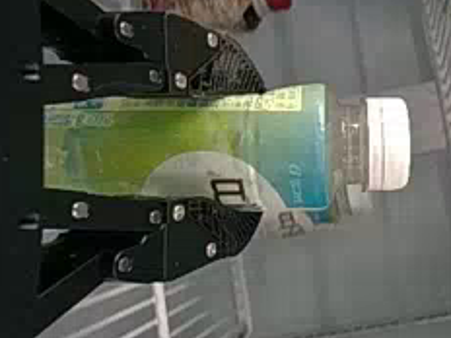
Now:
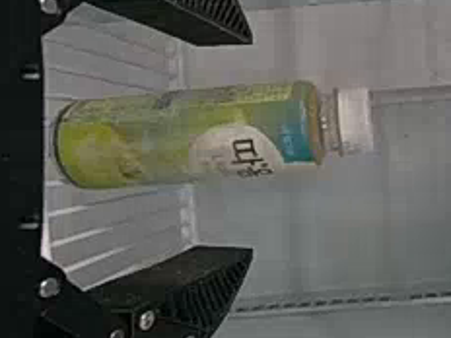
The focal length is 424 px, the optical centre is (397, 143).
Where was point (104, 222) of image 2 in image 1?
[182, 281]
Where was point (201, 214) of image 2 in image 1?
[247, 269]
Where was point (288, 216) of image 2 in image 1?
[315, 264]
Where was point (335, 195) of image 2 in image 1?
[350, 244]
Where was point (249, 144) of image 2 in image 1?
[291, 217]
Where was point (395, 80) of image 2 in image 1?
hidden
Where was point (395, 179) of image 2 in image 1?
[396, 228]
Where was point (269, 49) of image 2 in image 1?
hidden
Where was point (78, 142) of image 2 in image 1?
hidden
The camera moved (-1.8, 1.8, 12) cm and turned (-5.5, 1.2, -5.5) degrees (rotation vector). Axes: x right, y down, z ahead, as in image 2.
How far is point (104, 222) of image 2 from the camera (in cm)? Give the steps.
In image 1: (182, 281)
Lens distortion: small
Corrected for the turn = (182, 281) rotated by (5.5, -1.2, 5.5) degrees = (166, 217)
Disparity in x = 166 − 104 = 62 px
Pixels from centre = 166 − 397 = -231 px
Depth = (focal length × move right − pixels from centre × move ahead) / disparity = (424 × (-1.8) − (-231) × 12) / 62 = (-763.2 − (-2772)) / 62 = 2008.8 / 62 = 32.4 cm
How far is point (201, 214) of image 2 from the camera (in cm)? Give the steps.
In image 1: (247, 269)
Lens distortion: small
Corrected for the turn = (247, 269) rotated by (5.5, -1.2, 5.5) degrees = (231, 212)
Disparity in x = 231 − 201 = 30 px
Pixels from centre = 231 − 397 = -166 px
Depth = (focal length × move right − pixels from centre × move ahead) / disparity = (424 × (-1.8) − (-166) × 12) / 30 = (-763.2 − (-1992)) / 30 = 1228.8 / 30 = 41.0 cm
